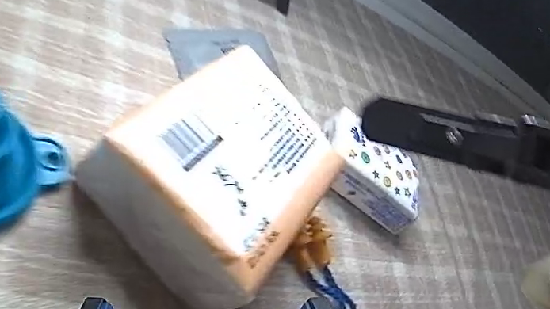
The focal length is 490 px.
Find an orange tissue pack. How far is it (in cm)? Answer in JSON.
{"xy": [208, 172], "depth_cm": 19.0}
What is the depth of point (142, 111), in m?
0.188
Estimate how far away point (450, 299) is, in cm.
31.3
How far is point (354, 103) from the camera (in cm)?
37.4
